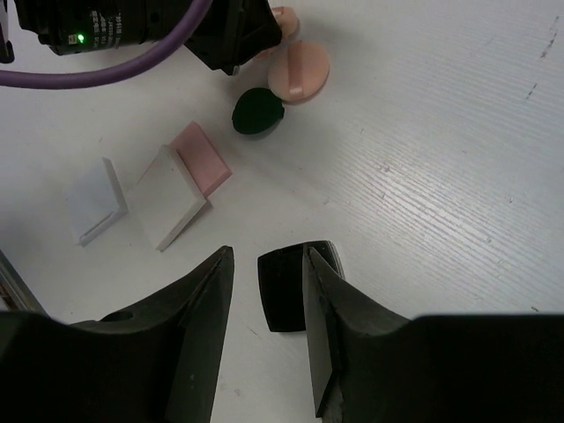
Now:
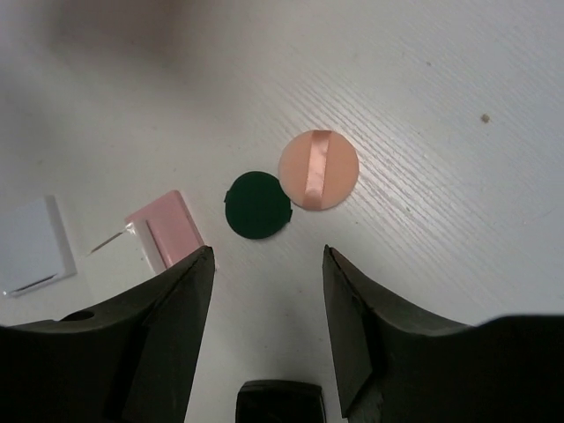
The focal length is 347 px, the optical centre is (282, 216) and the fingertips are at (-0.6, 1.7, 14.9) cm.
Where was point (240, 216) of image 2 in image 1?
[244, 122]
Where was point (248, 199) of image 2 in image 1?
[249, 109]
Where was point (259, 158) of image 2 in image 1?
[253, 78]
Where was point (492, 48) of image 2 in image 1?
out of view
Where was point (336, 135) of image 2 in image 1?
[305, 42]
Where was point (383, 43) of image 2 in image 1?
out of view
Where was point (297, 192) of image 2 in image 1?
[284, 92]
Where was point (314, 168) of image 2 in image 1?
[294, 73]
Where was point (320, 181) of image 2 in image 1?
[300, 80]
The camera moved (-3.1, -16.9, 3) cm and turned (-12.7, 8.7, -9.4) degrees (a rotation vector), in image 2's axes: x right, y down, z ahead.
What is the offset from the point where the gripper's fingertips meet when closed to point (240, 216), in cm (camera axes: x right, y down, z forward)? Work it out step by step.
In image 1: (244, 122)
Lens distortion: small
Corrected for the turn = (244, 122) rotated by (12.7, -8.7, 9.4) degrees = (208, 18)
Shift in y = 18 − 216 = -198 px
Pixels from centre = 18 − 216 = -198 px
Depth = (focal length × move down − pixels from centre × move ahead) / shift = (347 × (-16.9) − (-198) × 3) / (-198) = (-5864.3 − (-594)) / (-198) = -5270.3 / (-198) = 26.6 cm
Right of the camera = (x − centre x) × depth / focal length = (240 − 282) × 26.6 / 347 = -3.2 cm
Down from the camera = (y − centre y) × depth / focal length = (216 − 216) × 26.6 / 347 = 0.0 cm
Offset = (right, down, depth) − fingertips = (-3.2, 0.0, 26.6) − (-0.6, 1.7, 14.9) = (-2.6, -1.7, 11.7) cm
Between the fingers? no
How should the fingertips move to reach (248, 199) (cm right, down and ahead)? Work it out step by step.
In image 1: (249, 109)
Lens distortion: small
Corrected for the turn = (249, 109) rotated by (12.7, -8.7, 9.4) degrees = (216, 4)
Shift in y = 4 − 199 = -195 px
Pixels from centre = 4 − 216 = -212 px
Depth = (focal length × move down − pixels from centre × move ahead) / shift = (347 × (-16.9) − (-212) × 3) / (-195) = (-5864.3 − (-636)) / (-195) = -5228.3 / (-195) = 26.8 cm
Right of the camera = (x − centre x) × depth / focal length = (248 − 282) × 26.8 / 347 = -2.6 cm
Down from the camera = (y − centre y) × depth / focal length = (199 − 216) × 26.8 / 347 = -1.3 cm
Offset = (right, down, depth) − fingertips = (-2.6, -1.3, 26.8) − (-0.6, 1.7, 14.9) = (-2.0, -3.0, 11.9) cm
Between the fingers? no
